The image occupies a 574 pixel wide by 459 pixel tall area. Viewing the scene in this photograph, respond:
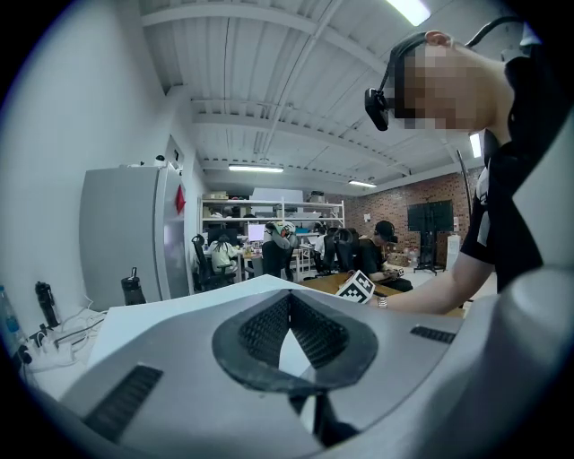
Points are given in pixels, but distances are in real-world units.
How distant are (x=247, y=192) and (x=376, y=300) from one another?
417.0cm

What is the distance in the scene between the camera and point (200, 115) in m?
1.474

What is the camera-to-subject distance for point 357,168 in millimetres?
3480

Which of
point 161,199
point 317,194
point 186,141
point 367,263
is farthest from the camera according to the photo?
point 317,194

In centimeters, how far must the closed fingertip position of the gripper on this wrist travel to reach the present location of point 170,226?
80.8

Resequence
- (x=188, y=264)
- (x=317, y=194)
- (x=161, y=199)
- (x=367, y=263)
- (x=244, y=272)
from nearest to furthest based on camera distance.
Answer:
1. (x=161, y=199)
2. (x=367, y=263)
3. (x=188, y=264)
4. (x=244, y=272)
5. (x=317, y=194)

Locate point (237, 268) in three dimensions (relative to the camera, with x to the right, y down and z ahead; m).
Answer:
(-0.920, 0.823, 2.349)

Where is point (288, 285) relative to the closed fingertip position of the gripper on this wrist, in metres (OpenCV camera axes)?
(-0.005, 0.124, 0.260)

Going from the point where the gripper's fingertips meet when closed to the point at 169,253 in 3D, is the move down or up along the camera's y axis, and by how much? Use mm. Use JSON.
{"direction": "down", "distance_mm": 100}

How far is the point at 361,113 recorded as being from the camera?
5.147ft

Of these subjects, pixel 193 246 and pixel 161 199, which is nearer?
pixel 161 199

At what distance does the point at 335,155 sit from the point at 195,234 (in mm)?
3599

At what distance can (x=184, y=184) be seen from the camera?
1.505 meters

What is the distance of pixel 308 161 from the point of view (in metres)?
3.316

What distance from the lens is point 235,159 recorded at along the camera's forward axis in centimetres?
303.9

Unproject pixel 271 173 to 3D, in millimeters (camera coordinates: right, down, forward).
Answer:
(-450, -1442, 3708)

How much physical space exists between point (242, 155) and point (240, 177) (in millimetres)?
700

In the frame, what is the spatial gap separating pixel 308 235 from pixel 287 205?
3.174 feet

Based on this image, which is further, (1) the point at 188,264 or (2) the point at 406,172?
(2) the point at 406,172

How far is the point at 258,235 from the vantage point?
2.744 metres

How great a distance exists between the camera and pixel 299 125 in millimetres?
1982

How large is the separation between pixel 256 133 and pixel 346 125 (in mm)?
1580

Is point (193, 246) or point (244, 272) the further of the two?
point (244, 272)

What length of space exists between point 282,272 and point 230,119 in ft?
7.526

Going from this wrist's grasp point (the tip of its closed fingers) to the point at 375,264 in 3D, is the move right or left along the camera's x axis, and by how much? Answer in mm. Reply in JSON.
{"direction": "right", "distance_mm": 853}

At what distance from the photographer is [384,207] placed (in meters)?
3.992

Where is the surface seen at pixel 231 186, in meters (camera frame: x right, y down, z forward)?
(-1.570, -1.082, 3.621)
